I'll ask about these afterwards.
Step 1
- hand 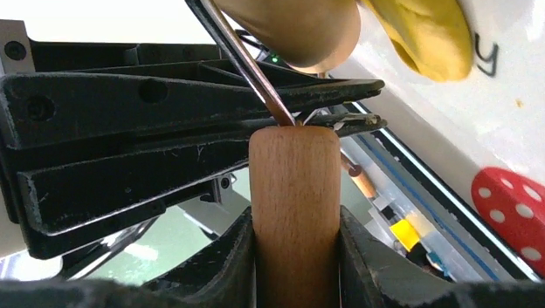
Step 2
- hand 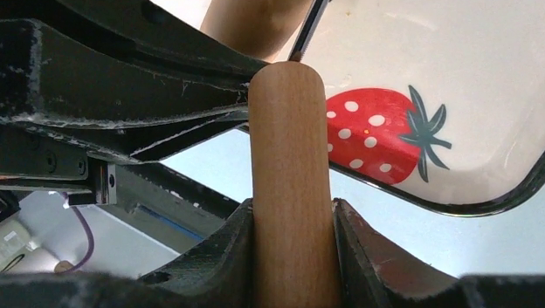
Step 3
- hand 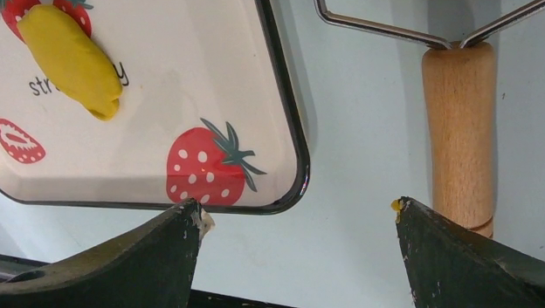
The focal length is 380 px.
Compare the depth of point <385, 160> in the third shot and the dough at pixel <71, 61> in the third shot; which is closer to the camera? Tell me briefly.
The nearer one is point <385, 160> in the third shot.
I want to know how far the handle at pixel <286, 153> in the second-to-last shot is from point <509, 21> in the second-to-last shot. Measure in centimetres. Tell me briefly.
That's roughly 11.3 cm.
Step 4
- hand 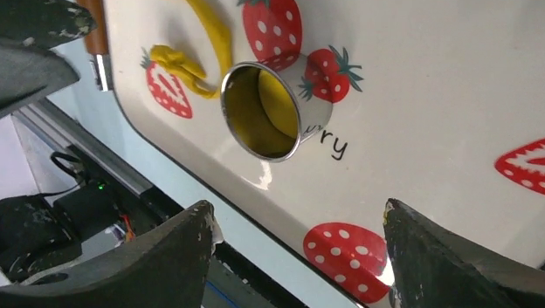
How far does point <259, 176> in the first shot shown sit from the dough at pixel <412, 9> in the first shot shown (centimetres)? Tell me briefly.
I get 6.3 cm.
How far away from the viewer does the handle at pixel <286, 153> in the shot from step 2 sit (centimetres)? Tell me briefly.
About 12.1 cm from the camera.
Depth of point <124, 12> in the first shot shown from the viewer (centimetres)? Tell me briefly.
68.8 cm or so.
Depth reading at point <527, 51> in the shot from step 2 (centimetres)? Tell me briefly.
Its depth is about 15.4 cm.
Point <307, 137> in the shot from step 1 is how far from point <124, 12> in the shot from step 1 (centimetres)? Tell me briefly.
~68.7 cm
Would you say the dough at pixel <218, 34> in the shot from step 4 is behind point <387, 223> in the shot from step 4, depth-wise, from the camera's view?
Yep.
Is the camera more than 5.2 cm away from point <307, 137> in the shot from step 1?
Yep.
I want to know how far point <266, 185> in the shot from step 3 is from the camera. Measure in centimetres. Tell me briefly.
Around 24.8 cm.
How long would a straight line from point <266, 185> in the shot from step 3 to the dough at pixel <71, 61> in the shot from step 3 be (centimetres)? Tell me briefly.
The distance is about 15.6 cm.
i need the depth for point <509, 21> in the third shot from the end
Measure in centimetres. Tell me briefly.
Looks like 15.1 cm.
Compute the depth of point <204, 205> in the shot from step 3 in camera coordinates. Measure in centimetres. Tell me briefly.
Around 27.1 cm.
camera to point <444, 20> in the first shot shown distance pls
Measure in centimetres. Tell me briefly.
9.9 cm or so.
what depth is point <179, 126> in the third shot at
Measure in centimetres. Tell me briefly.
It's 26.2 cm away.
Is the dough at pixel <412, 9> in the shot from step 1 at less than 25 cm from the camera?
Yep.
